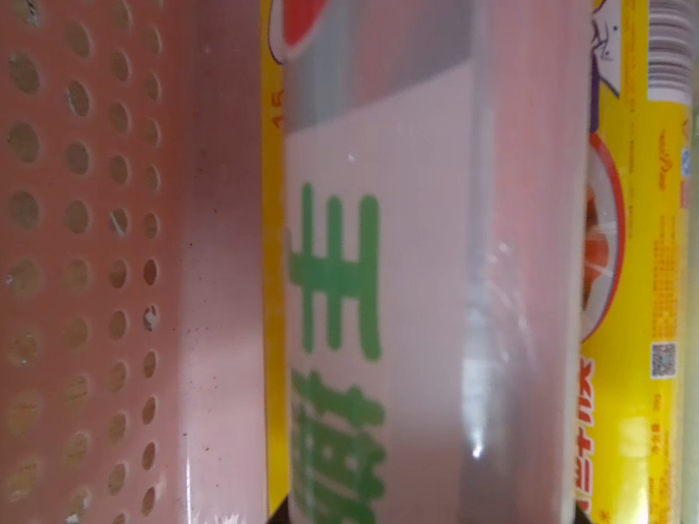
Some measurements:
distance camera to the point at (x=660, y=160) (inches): 4.6
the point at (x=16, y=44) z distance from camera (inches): 4.5
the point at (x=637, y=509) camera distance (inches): 4.7
